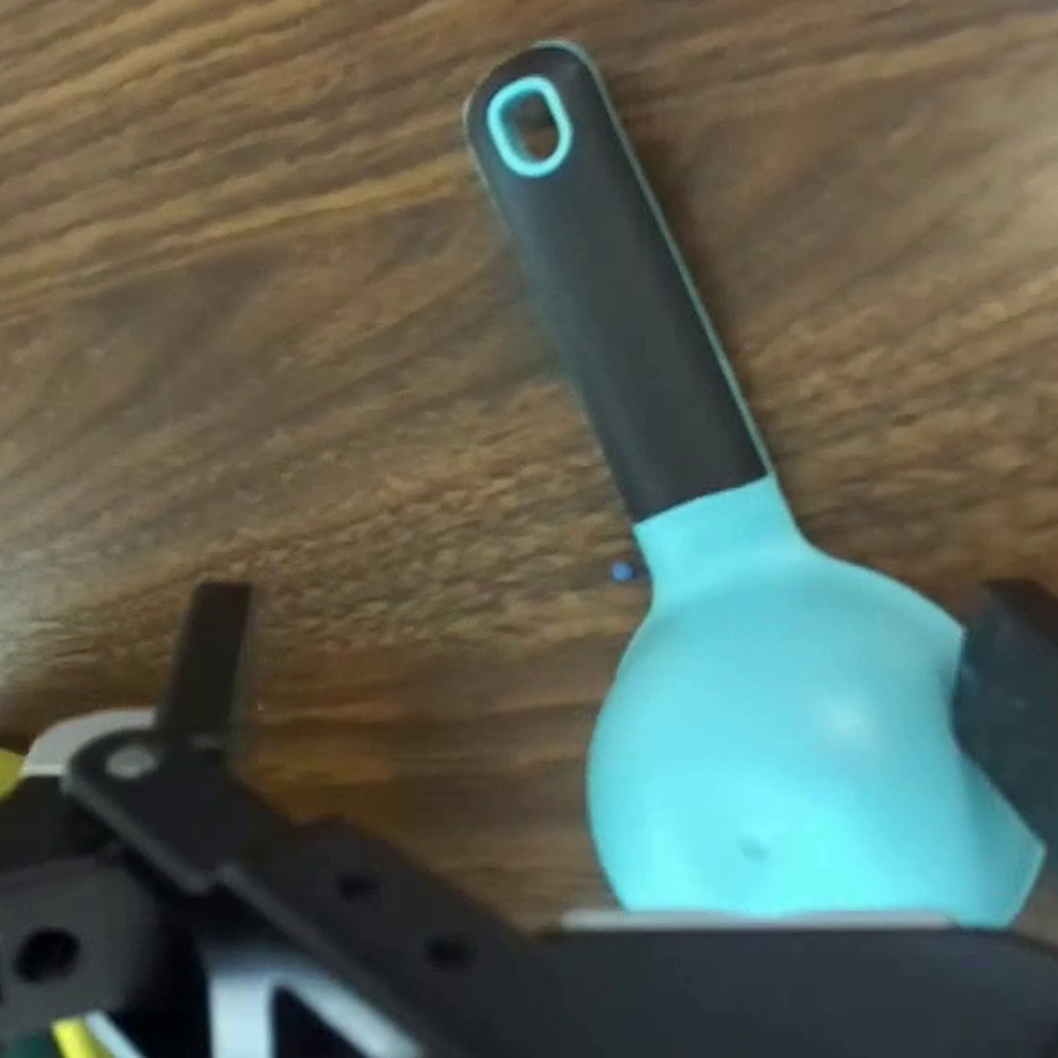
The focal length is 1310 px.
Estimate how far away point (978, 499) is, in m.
0.186
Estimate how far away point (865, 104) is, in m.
0.191
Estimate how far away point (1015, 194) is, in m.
0.181
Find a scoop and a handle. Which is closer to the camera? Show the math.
Scoop: at (793, 798), depth ≈ 17.2 cm
Handle: at (610, 284), depth ≈ 20.2 cm
Compare the depths: 17.2 < 20.2
Answer: scoop
